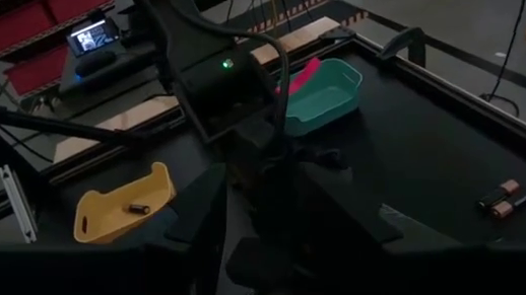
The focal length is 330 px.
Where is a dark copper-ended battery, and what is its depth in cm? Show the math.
Location: (505, 190)
Endpoints: (479, 207), (516, 182)
Size in the image = √((516 − 479)² + (207 − 182)²) = 45 px
Actual size ≈ 5.4 cm
Depth = focal length × actual size / size in the image = 330 × 5.4 / 45 = 39.6 cm
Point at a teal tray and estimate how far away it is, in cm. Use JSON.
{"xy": [326, 98], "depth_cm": 60.2}
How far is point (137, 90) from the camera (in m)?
2.459
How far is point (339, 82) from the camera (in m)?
0.599
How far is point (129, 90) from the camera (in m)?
2.472
